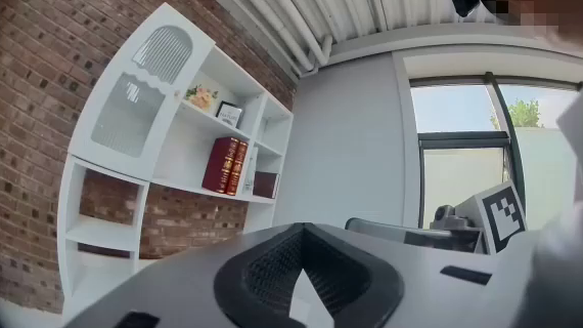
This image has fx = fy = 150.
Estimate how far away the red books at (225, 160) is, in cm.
69.5
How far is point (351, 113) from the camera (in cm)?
125.4
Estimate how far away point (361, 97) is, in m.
1.256
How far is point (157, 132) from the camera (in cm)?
41.9
